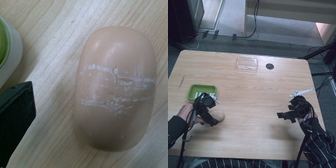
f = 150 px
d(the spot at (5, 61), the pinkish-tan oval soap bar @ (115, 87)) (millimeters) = 73
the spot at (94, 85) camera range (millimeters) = 101
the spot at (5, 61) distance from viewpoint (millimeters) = 100
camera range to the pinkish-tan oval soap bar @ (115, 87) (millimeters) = 99
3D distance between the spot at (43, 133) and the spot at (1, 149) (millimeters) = 67
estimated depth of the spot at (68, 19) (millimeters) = 126
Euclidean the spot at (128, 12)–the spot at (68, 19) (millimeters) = 50
